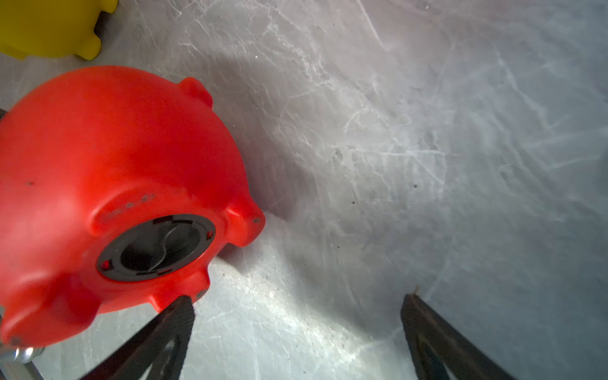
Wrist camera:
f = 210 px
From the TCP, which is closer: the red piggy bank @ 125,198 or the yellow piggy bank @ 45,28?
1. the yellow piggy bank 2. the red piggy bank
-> 2.
